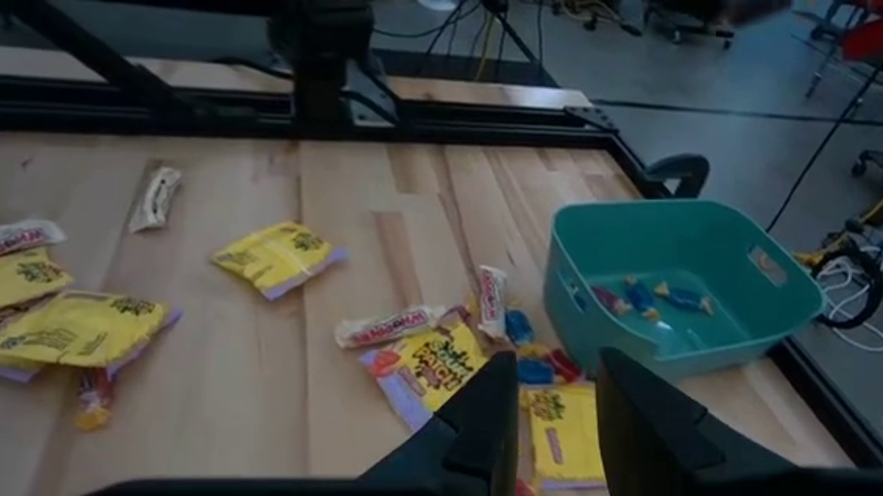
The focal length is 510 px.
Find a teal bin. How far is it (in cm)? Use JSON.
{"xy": [684, 242], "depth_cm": 49.0}
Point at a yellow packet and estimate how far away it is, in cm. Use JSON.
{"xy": [281, 255], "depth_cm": 40.3}
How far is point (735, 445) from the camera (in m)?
0.065
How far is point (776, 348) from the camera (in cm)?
44.4
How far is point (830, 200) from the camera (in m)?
2.641
